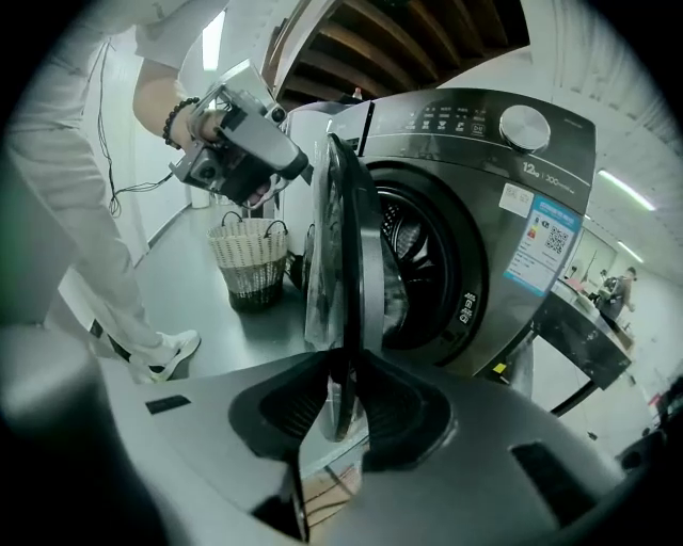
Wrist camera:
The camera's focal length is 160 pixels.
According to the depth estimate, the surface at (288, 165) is 108 mm from the camera.
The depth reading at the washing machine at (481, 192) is 160 mm.
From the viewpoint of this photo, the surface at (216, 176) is 142 mm away.
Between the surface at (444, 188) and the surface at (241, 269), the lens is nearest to the surface at (444, 188).
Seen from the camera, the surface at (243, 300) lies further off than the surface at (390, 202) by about 471 mm.
